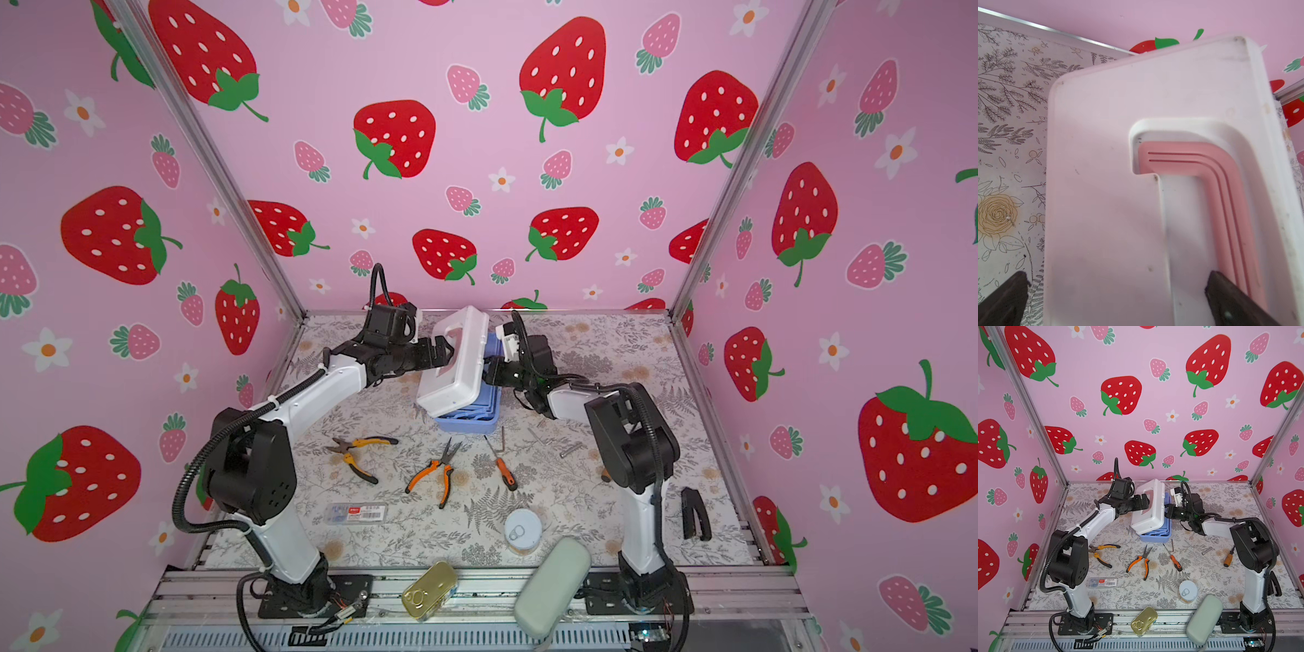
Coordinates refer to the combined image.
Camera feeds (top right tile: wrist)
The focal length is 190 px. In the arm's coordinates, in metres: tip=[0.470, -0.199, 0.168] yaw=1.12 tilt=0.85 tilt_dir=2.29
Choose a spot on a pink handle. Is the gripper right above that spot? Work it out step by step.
Pink handle: at (1215, 178)
Spot straight below the gripper: (1066, 255)
Offset right in the image ≈ 0.045 m
Offset up in the image ≈ 0.049 m
Image right, in the arm's axes = (cos(yaw), sin(yaw)) = (cos(1.12), sin(1.12)) = (0.436, 0.900)
Image up, in the arm's axes = (-sin(yaw), cos(yaw)) = (-0.900, 0.436)
Move = offset right · image right + offset up · image up = 0.045 · (0.436, 0.900) + 0.049 · (-0.900, 0.436) = (-0.024, 0.062) m
Target = tip + move = (0.470, -0.199) + (-0.024, 0.062) = (0.446, -0.137) m
Distance to move = √((-0.024)² + 0.062²) = 0.066 m
Lined up (within 0.02 m)? 0.066 ≥ 0.02, so no
